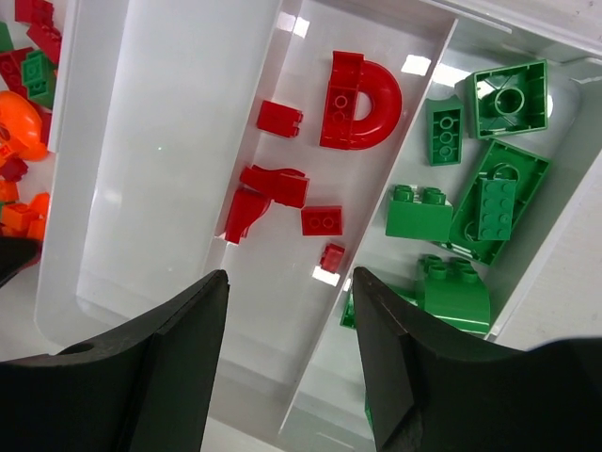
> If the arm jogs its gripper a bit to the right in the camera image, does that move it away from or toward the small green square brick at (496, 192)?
Toward.
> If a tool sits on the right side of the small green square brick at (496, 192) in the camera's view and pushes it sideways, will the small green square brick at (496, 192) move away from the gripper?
No.
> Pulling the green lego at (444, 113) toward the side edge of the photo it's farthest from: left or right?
Left.
